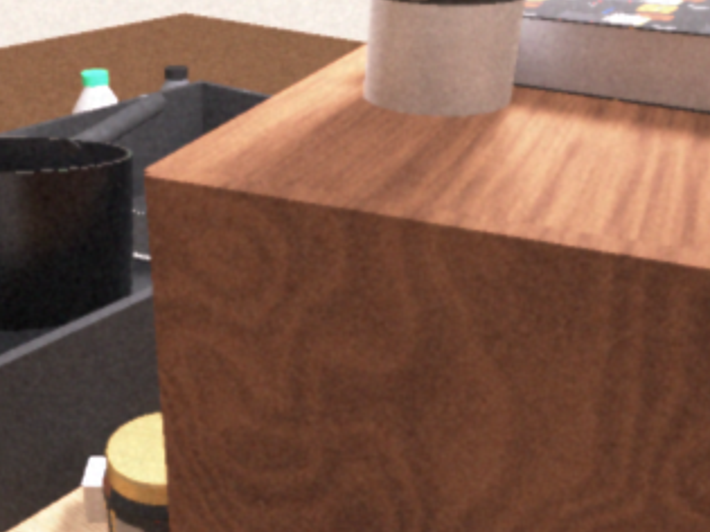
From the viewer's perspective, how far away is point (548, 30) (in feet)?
1.260

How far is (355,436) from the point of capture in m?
0.288

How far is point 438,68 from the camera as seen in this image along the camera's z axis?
0.344m

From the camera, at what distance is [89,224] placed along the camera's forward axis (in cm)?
62.2

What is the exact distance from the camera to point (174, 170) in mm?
282

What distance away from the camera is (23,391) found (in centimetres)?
50.3

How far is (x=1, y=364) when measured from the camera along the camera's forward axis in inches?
19.10
